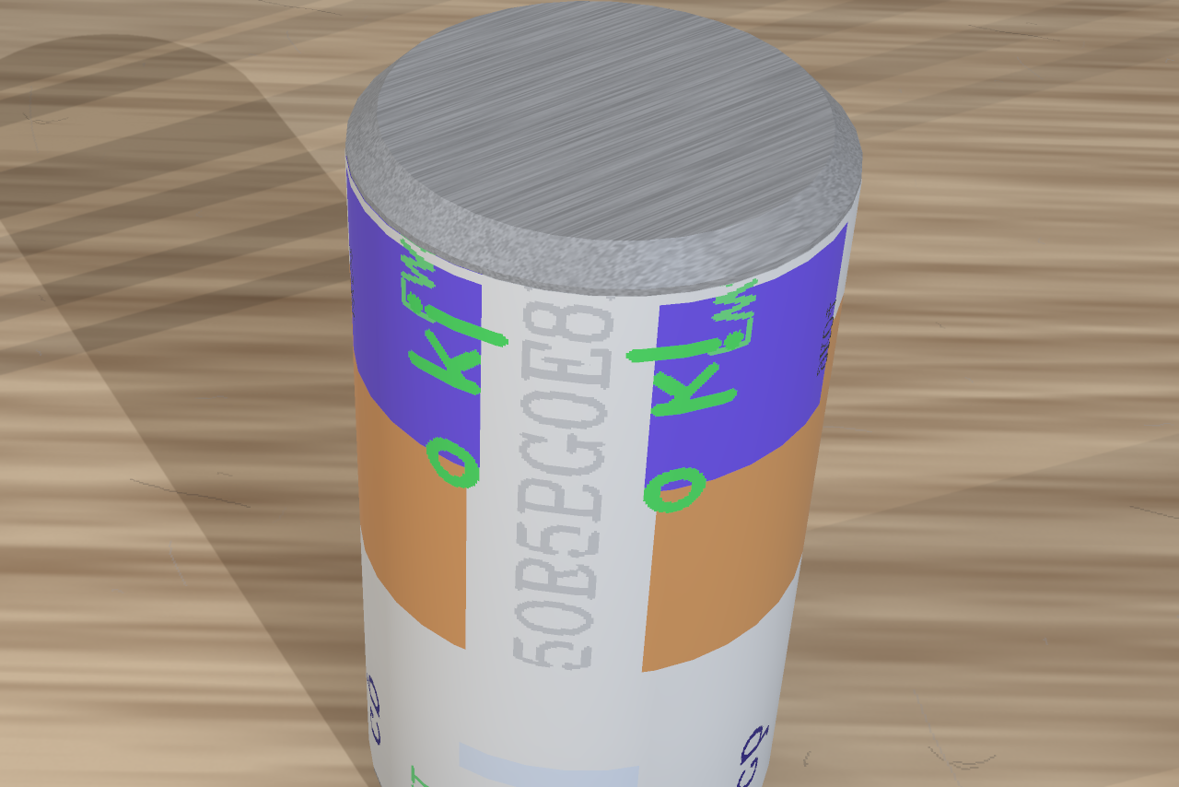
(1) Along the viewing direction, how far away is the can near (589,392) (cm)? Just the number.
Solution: 23.0
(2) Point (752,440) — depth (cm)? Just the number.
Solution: 24.4
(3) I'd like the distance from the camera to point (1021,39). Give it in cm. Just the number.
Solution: 51.8
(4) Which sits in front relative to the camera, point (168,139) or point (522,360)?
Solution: point (522,360)
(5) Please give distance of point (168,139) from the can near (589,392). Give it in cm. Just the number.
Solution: 25.8
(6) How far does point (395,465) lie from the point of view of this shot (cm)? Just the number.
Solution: 25.4
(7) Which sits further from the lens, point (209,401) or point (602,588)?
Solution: point (209,401)
